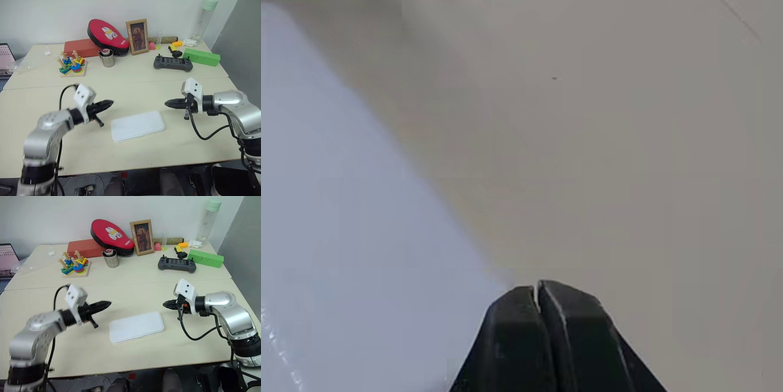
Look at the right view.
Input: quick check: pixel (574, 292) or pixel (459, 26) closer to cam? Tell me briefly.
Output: Closer: pixel (574, 292)
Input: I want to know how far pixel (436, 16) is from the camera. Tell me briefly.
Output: I'd estimate 29.2 cm.
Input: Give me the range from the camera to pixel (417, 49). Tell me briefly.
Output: Maybe 27.5 cm.
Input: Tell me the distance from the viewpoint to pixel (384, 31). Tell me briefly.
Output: 28.0 cm or so.
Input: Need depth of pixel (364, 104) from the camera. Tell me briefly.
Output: Approximately 24.6 cm.
